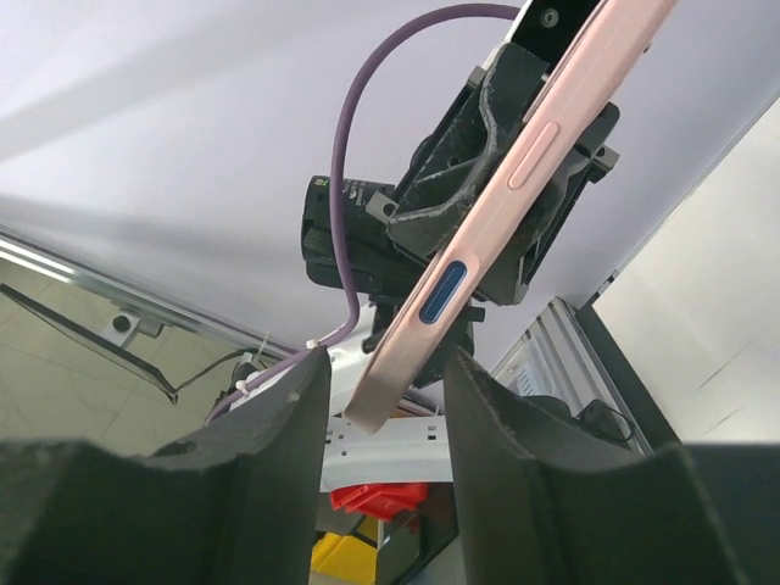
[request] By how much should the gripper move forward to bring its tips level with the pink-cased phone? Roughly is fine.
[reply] That'd be 3 cm.
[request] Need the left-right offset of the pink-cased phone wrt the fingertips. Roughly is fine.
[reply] 5 cm to the right or so.
